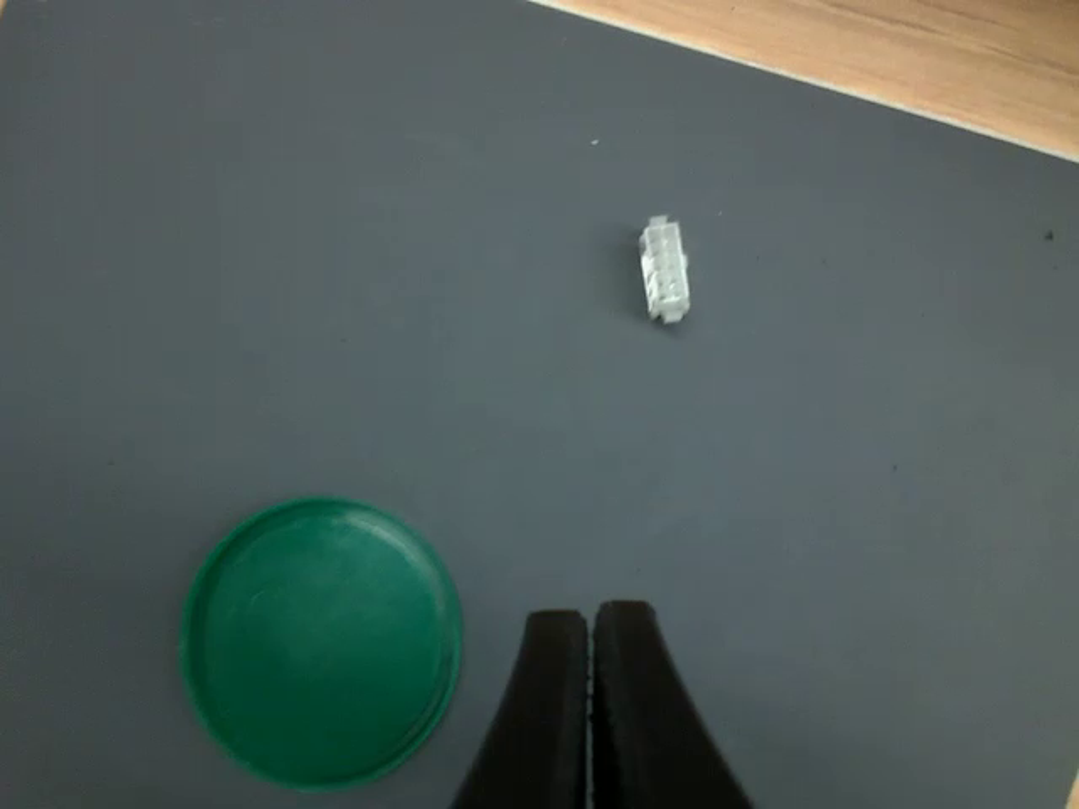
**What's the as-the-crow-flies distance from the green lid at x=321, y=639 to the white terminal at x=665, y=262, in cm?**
around 15.9 cm

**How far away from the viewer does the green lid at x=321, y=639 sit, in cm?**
around 32.4 cm

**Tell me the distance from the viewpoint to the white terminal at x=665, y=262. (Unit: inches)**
around 12.1 in

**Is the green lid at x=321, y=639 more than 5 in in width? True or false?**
false

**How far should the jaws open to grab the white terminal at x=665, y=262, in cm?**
around 1.4 cm

